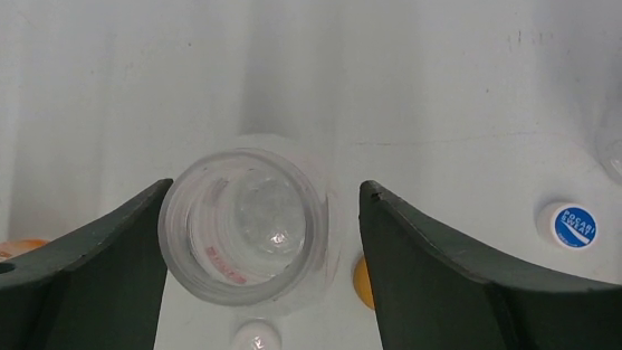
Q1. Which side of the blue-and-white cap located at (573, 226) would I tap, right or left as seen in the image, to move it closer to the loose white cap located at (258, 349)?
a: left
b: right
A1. b: right

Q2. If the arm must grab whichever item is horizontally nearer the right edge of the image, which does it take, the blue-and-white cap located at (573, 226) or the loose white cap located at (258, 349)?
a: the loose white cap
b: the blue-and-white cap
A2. b: the blue-and-white cap

